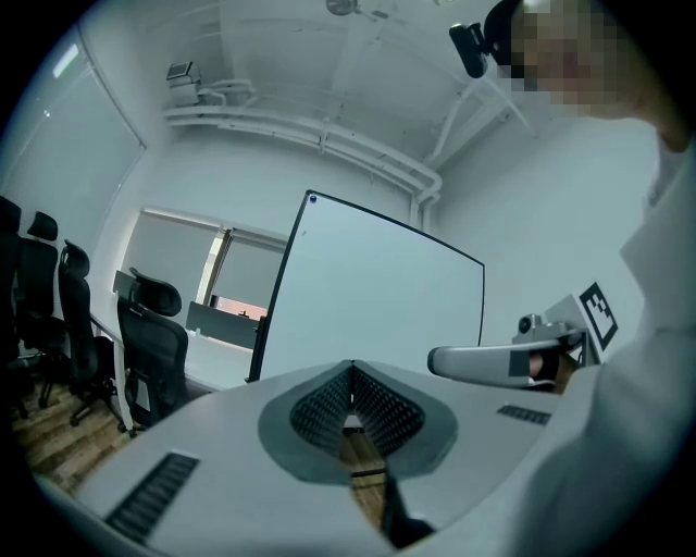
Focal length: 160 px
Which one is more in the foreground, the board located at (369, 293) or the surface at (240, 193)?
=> The board located at (369, 293)
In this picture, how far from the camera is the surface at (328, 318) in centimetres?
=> Around 60.7cm
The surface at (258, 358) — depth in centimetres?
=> Around 51.0cm
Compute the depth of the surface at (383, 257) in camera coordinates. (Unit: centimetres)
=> Around 69.9cm
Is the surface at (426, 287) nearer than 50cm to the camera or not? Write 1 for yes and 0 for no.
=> 0
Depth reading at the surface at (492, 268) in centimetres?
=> Around 107.0cm
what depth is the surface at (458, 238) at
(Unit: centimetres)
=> Around 146.8cm
